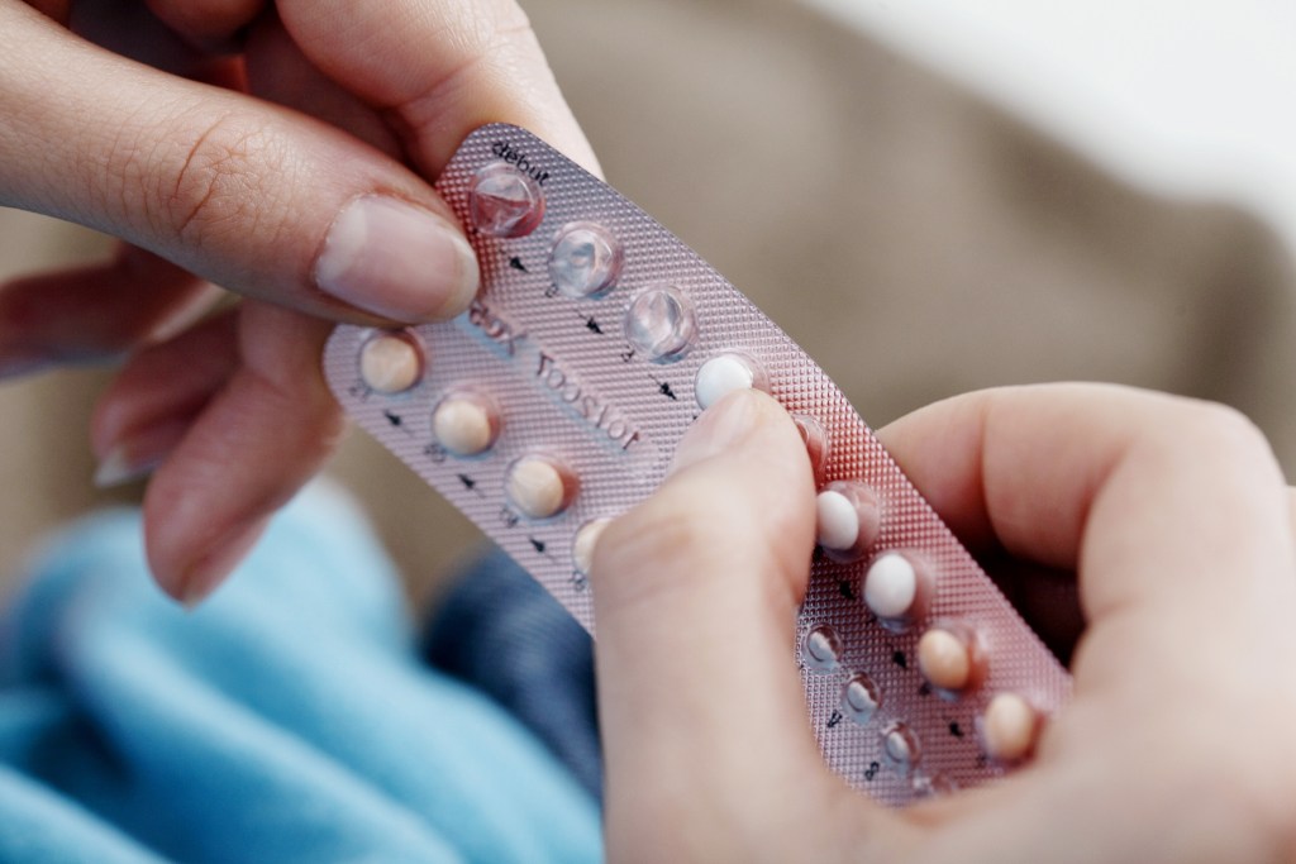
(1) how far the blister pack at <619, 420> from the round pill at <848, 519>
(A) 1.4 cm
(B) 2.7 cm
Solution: (B)
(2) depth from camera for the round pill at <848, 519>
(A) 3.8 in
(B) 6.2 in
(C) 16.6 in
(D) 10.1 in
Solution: (B)
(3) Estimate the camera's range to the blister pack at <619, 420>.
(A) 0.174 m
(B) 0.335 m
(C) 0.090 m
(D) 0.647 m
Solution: (A)
